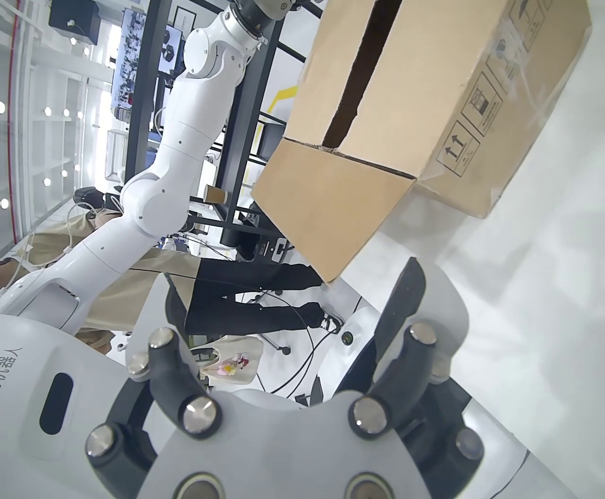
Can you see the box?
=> yes
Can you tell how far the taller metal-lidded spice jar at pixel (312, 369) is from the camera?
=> I can't find the taller metal-lidded spice jar in this picture.
